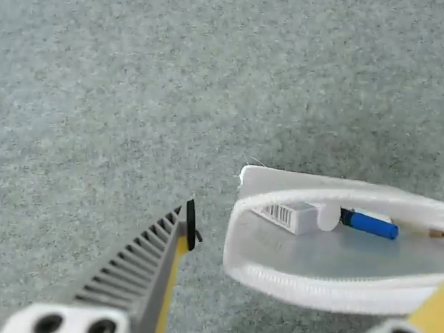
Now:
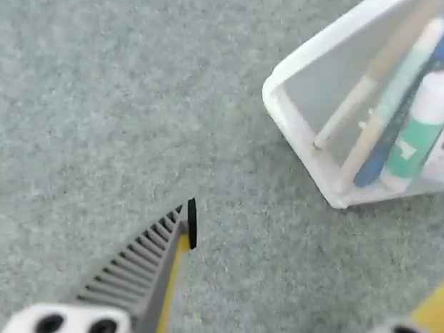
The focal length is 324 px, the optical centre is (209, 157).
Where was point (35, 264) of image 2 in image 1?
[100, 216]
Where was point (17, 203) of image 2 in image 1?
[88, 168]
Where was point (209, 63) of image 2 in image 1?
[245, 62]
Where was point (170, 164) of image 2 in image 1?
[211, 141]
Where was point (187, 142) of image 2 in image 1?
[226, 125]
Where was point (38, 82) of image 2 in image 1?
[108, 75]
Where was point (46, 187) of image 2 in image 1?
[111, 157]
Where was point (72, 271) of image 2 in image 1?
[129, 223]
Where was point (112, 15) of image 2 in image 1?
[167, 25]
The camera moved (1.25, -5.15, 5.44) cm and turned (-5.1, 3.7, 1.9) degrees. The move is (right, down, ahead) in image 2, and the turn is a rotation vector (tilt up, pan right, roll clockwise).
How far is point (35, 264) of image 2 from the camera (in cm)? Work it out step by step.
In image 1: (100, 216)
Lens distortion: small
With the camera's turn undone = (100, 216) rotated by (5.1, -3.7, -1.9) degrees = (79, 192)
Disparity in y = 192 - 264 = -72 px
Pixels from centre = 192 - 157 = 35 px
Depth = (focal length · move down - pixels from centre · move ahead) / disparity = (324 · (-5.15) - 35 · 5.44) / (-72) = (-1668.6 - 190.4) / (-72) = -1859 / (-72) = 25.8 cm
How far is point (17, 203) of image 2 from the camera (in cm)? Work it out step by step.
In image 1: (88, 168)
Lens distortion: small
With the camera's turn undone = (88, 168) rotated by (5.1, -3.7, -1.9) degrees = (63, 144)
Disparity in y = 144 - 203 = -59 px
Pixels from centre = 144 - 157 = -13 px
Depth = (focal length · move down - pixels from centre · move ahead) / disparity = (324 · (-5.15) - (-13) · 5.44) / (-59) = (-1668.6 - (-70.72)) / (-59) = -1597.88 / (-59) = 27.1 cm
